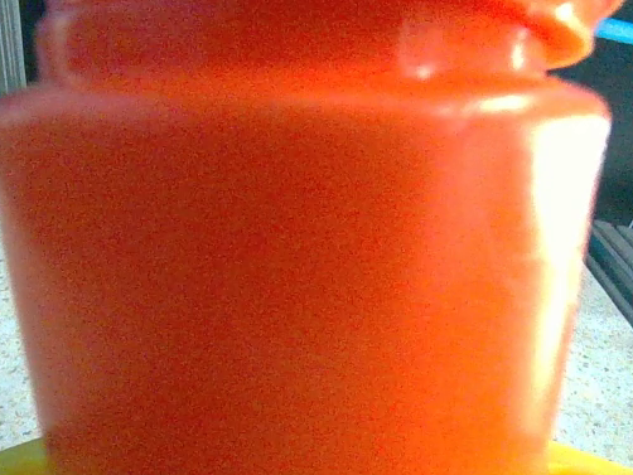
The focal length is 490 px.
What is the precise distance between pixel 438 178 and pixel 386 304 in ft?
0.04

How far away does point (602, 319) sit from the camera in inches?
17.08

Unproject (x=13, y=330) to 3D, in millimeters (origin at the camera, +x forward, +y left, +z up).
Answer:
(277, 180, -55)

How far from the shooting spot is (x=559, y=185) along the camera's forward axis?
0.05 m

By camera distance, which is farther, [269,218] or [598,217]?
[598,217]

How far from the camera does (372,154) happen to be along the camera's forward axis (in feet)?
0.15

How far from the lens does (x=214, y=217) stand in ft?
0.15

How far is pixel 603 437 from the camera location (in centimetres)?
30.9

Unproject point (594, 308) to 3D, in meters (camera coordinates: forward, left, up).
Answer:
(0.448, -0.248, -0.063)

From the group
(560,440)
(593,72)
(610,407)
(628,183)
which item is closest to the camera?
(560,440)

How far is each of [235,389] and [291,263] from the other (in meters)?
0.01

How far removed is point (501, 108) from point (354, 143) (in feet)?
0.05

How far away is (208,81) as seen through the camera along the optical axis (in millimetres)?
45

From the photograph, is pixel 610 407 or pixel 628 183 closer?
pixel 610 407

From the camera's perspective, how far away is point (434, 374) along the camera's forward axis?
4.9cm

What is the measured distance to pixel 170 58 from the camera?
0.05 m

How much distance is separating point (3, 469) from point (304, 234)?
0.180 ft

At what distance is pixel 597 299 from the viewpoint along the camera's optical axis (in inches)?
18.24

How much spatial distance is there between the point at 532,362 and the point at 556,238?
1.3 cm

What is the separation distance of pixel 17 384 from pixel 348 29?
273 mm

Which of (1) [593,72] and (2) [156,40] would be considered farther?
(1) [593,72]

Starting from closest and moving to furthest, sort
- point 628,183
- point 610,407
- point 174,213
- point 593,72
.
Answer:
point 174,213 < point 610,407 < point 593,72 < point 628,183

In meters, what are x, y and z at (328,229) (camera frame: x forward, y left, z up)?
(0.045, -0.001, 0.001)
